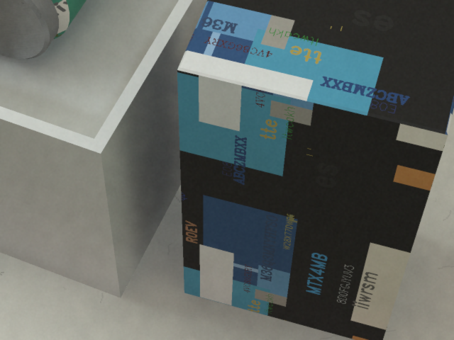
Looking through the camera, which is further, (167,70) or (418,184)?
(167,70)

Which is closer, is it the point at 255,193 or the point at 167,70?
the point at 255,193

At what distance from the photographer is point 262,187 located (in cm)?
41.7

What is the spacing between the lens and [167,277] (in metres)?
0.52

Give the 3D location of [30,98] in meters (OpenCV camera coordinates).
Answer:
(-0.110, -0.040, 0.576)

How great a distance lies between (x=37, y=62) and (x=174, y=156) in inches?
4.87

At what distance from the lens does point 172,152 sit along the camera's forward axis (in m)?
0.51

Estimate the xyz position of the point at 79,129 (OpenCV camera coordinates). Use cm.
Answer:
(-8.0, -2.2, 56.4)

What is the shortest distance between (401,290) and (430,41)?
17.0 centimetres

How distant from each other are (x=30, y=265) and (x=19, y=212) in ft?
0.16

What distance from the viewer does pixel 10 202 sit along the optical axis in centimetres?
47.4

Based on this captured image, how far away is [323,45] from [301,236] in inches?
3.70

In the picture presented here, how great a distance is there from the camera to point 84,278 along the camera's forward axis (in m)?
0.51

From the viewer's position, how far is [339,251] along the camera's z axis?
438 millimetres

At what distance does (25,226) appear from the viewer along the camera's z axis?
48.8 centimetres

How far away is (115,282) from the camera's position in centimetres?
49.7

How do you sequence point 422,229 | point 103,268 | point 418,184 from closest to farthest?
point 418,184, point 103,268, point 422,229

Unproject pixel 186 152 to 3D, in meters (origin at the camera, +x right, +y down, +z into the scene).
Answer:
(-0.016, -0.007, 0.413)

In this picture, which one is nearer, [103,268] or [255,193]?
[255,193]

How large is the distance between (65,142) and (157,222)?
4.83 inches

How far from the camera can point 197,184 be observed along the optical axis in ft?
1.41

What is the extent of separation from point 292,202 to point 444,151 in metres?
0.17

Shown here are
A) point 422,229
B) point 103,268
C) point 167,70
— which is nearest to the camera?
point 167,70
